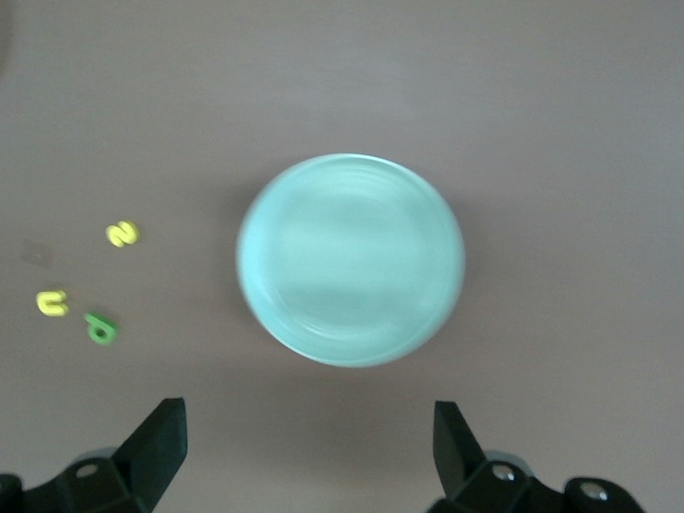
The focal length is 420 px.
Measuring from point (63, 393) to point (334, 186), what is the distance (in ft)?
1.201

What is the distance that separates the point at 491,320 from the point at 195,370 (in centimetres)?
30.7

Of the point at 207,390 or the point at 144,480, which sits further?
the point at 207,390

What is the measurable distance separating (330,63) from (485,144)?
6.04 inches

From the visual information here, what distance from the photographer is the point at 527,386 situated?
1.415 ft

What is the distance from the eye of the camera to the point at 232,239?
403 millimetres

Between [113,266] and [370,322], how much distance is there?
0.259 metres

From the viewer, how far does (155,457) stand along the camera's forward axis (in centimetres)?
12.3

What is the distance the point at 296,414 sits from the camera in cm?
44.7

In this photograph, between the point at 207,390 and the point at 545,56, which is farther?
the point at 207,390

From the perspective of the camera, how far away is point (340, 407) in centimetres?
44.4

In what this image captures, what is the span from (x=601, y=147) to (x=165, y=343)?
45.8 centimetres

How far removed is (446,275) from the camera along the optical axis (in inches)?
15.43

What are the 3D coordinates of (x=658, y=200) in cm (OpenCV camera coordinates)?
(29.1, -5.1, 38.4)

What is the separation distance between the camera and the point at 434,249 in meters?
0.394

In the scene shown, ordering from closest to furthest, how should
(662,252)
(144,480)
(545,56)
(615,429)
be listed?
(144,480), (545,56), (662,252), (615,429)

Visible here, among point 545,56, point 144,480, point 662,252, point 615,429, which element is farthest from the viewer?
point 615,429

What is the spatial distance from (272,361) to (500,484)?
355 millimetres

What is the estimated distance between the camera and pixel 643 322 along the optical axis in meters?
0.413

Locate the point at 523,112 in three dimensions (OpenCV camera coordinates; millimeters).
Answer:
(159, -126, 368)

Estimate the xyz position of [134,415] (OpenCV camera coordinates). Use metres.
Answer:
(-0.225, 0.172, 0.453)

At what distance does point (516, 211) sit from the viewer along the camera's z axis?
1.277 feet

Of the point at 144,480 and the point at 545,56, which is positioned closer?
the point at 144,480
